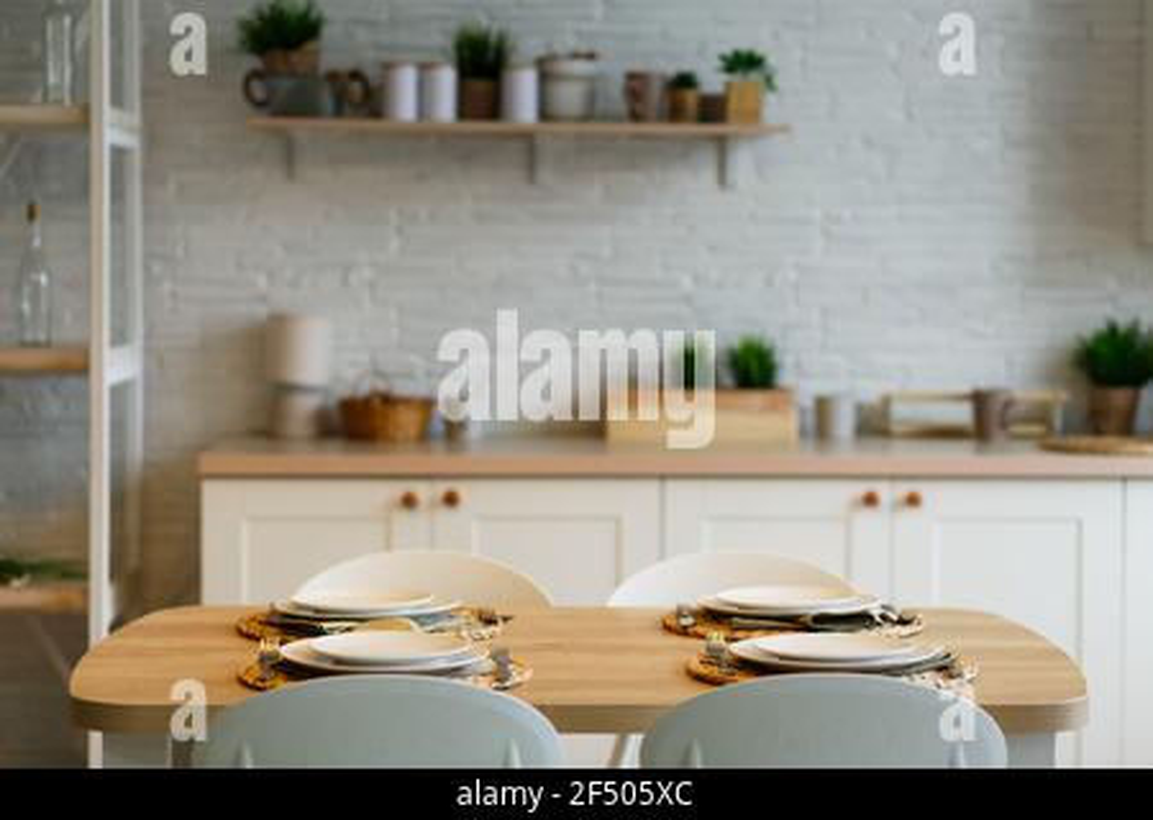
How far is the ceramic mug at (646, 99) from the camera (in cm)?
430.1
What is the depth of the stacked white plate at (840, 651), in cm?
227.5
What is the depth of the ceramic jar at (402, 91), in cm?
425.0
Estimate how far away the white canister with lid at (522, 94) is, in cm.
426.2
